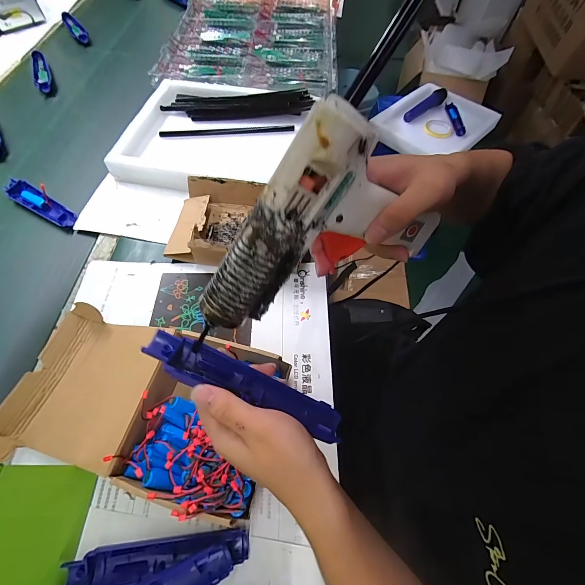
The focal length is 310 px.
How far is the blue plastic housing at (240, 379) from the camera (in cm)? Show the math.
Endpoints: (142, 347), (338, 441)
Real span ≈ 17.9 cm
Apparent span = √((338 − 142)² + (441 − 347)²) = 217 px
Distance from the camera = focal length × real span / apparent span = 310 × 17.9 / 217 = 25.6 cm
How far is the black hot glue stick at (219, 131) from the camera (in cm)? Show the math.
Endpoints: (159, 135), (294, 128)
Real span ≈ 27.8 cm
Apparent span = √((294 − 159)² + (135 − 128)²) = 135 px
Distance from the camera = focal length × real span / apparent span = 310 × 27.8 / 135 = 63.8 cm
